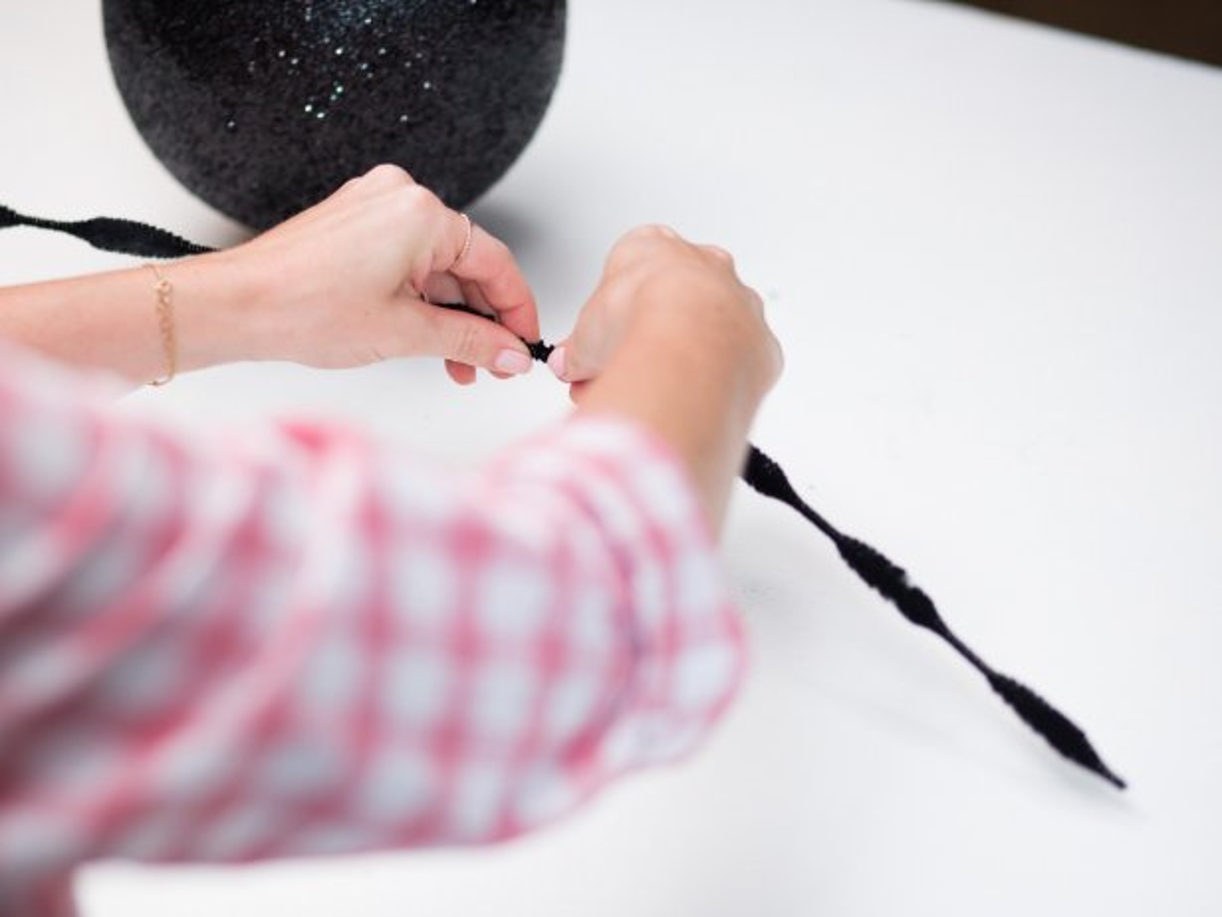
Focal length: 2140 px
Measured from the camera, the gold chain bracelet seen at (165, 324) is 980 mm away.
